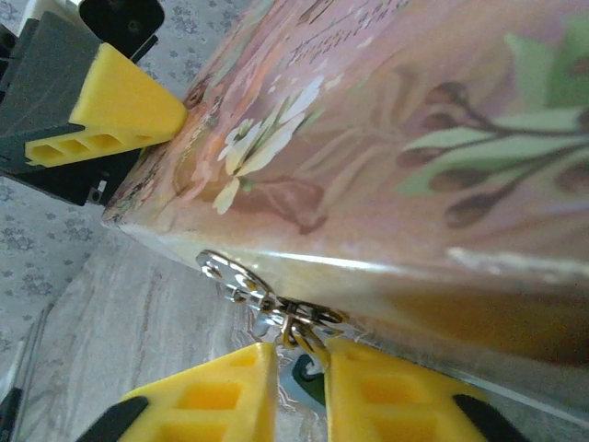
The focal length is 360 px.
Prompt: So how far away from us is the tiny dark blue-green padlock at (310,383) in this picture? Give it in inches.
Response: 4.2 inches

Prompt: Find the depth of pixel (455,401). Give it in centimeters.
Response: 6.1 centimeters

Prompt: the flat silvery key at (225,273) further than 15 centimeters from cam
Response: No

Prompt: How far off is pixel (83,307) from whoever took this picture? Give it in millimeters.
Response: 443 millimeters

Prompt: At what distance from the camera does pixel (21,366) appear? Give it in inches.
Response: 19.9 inches

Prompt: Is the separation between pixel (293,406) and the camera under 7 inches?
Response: Yes

